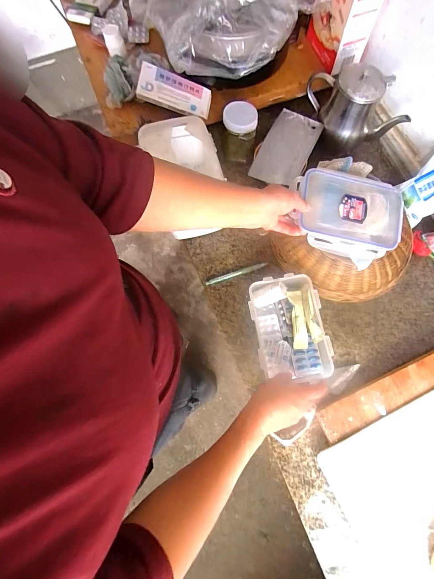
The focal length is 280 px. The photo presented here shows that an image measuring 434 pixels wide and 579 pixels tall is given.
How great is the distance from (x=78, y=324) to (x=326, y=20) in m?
0.820

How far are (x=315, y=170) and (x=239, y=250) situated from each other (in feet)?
0.691

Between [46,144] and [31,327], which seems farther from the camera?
[46,144]

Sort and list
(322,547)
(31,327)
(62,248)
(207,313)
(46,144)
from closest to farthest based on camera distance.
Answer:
(31,327)
(62,248)
(46,144)
(322,547)
(207,313)

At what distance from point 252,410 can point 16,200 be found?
0.360 meters

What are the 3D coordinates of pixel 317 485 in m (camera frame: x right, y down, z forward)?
(0.178, 0.338, 0.460)

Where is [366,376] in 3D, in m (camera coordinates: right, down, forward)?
(0.293, 0.169, 0.508)

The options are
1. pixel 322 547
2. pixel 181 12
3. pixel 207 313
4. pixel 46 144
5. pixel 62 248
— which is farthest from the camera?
pixel 207 313

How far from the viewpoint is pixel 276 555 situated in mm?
1023

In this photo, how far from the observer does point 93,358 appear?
184 millimetres

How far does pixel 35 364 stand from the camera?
0.159 meters

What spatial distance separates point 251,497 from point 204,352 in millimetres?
593

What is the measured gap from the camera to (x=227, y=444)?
14.59 inches

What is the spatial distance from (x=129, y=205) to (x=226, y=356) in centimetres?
105.6

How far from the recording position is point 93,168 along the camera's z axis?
28.2 centimetres

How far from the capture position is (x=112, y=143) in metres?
0.306

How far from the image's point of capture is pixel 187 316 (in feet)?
4.334

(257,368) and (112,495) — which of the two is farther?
(257,368)

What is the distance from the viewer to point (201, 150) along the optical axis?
60.8 cm

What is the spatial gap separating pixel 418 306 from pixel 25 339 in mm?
642

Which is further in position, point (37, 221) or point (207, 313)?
point (207, 313)

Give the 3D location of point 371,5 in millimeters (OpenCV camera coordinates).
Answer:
(313, -565, 535)

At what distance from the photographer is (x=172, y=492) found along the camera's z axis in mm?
333
